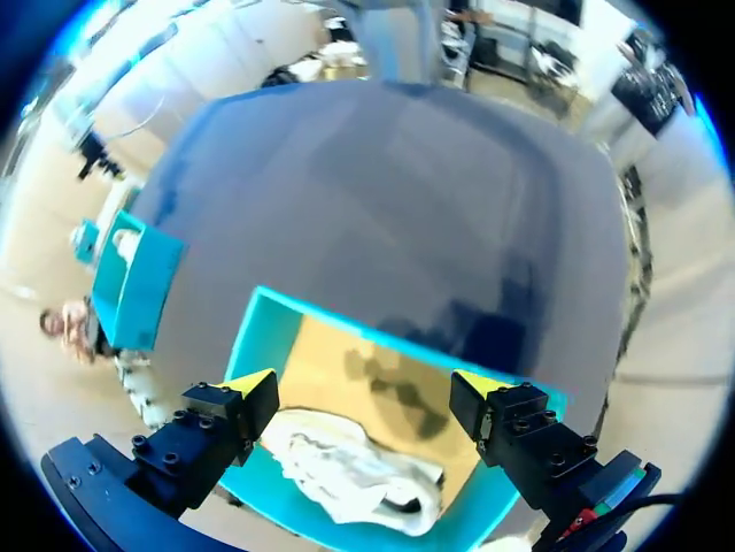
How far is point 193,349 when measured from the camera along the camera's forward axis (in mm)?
421

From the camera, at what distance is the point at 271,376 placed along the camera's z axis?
0.343 feet

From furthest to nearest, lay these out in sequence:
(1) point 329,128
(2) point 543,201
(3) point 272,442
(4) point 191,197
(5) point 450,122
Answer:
(4) point 191,197 → (1) point 329,128 → (5) point 450,122 → (2) point 543,201 → (3) point 272,442

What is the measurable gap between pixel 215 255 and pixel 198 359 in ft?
0.76

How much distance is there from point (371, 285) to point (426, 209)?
0.531ft

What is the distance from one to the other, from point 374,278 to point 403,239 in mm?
80

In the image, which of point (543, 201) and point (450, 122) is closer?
point (543, 201)

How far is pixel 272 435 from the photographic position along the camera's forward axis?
0.928 feet

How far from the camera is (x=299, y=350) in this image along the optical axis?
1.229 feet

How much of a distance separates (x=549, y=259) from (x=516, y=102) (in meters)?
2.01

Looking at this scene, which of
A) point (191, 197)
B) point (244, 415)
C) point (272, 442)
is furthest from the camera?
point (191, 197)

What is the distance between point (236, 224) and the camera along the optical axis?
0.47 m

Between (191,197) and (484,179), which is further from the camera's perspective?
(191,197)

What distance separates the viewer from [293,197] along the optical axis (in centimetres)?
45.7

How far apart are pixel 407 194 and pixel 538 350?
0.35 m

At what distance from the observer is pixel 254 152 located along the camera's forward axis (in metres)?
0.53

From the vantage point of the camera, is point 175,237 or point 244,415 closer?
point 244,415

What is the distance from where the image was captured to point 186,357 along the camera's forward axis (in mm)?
420

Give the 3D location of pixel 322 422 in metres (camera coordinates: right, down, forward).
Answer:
(-0.062, 0.202, 0.304)

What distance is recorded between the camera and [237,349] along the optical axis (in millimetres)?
246

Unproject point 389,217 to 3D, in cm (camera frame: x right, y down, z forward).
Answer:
(4.2, -10.9, 40.5)

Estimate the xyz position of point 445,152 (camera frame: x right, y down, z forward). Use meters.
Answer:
(0.160, -0.260, 0.421)

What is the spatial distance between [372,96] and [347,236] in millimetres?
428
